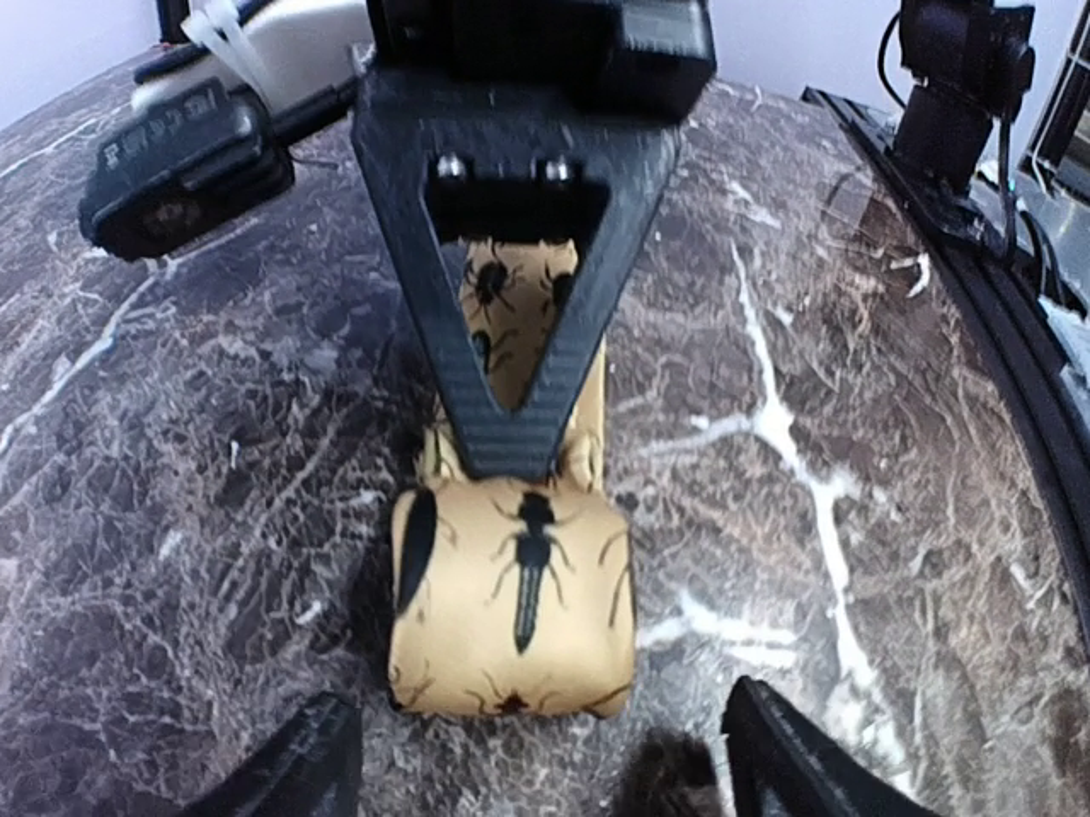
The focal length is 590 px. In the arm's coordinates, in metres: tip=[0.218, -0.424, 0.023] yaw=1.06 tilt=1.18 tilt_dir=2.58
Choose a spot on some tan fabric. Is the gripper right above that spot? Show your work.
Tan fabric: pixel (498, 637)
Going straight down, the gripper lands at: (544, 720)
Gap right in the picture ~ -0.008 m
Gap up in the picture ~ 0.009 m
Picture right, in the arm's axes = (cos(yaw), sin(yaw)) = (cos(1.06), sin(1.06)) = (0.489, 0.872)
Picture up, in the arm's axes = (-sin(yaw), cos(yaw)) = (-0.872, 0.489)
Move = gap right * picture right + gap up * picture up = -0.008 * (0.489, 0.872) + 0.009 * (-0.872, 0.489) = (-0.012, -0.003) m
New position = tip + move = (0.218, -0.424) + (-0.012, -0.003) = (0.206, -0.427) m
Distance to move = sqrt((-0.012)**2 + (-0.003)**2) = 0.012 m
Lined up (within 0.02 m)? 0.012 < 0.02, so yes
